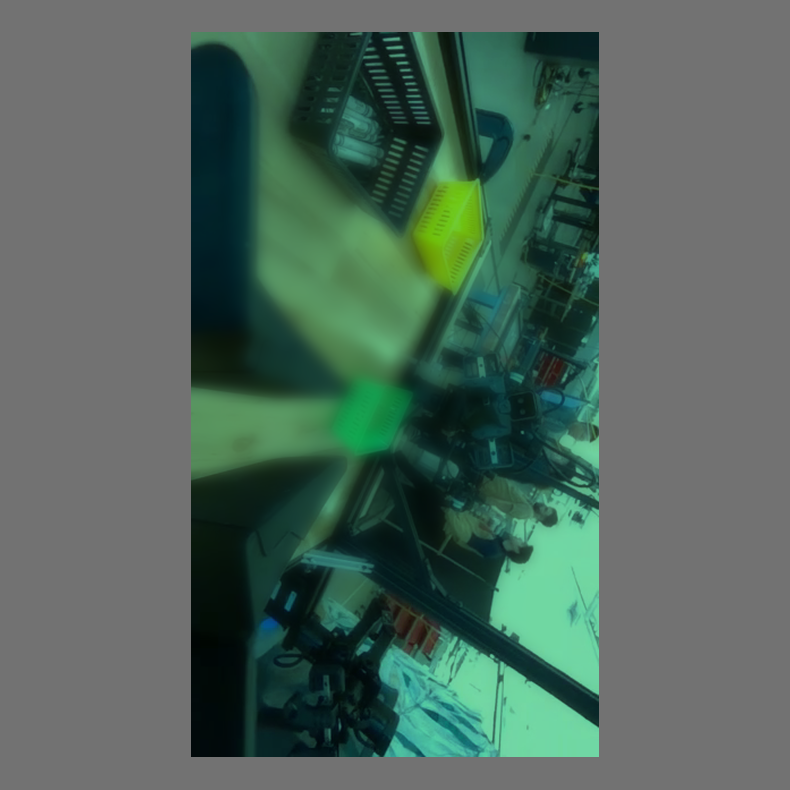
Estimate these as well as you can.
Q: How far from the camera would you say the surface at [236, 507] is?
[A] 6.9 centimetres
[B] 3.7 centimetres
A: A
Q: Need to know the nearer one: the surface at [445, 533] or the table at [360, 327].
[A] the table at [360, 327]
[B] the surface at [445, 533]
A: A
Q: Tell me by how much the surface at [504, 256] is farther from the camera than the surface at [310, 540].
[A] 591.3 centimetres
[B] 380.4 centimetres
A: B
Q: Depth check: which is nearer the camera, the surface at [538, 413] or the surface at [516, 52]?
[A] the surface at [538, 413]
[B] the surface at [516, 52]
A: A
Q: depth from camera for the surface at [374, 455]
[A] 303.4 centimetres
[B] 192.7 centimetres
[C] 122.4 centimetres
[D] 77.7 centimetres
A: D
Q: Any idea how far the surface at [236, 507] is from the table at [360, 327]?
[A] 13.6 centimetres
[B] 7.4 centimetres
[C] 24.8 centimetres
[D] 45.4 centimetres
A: D
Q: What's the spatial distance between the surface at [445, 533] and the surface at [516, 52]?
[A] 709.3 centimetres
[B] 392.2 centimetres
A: B
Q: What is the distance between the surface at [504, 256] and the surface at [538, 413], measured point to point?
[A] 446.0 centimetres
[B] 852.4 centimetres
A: A
